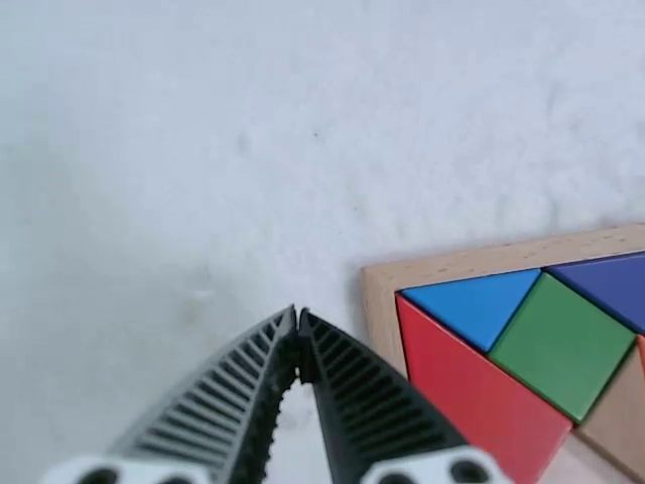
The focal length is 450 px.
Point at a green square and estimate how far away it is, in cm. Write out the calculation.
Pixel: (560, 345)
Opposite edges: (533, 388), (591, 303)
Size in the image = sqrt((591 - 533)^2 + (388 - 303)^2) = 103 px
True size: about 3.3 cm
Depth = focal length * true size / size in the image = 450 * 3.3 / 103 = 14.4 cm
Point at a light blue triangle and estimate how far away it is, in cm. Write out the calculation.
Pixel: (476, 307)
Opposite edges: (470, 278), (481, 349)
Size in the image = sqrt((481 - 470)^2 + (349 - 278)^2) = 72 px
True size: about 2.3 cm
Depth = focal length * true size / size in the image = 450 * 2.3 / 72 = 14.4 cm
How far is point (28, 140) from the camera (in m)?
0.18
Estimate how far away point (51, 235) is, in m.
0.17
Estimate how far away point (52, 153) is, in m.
0.17
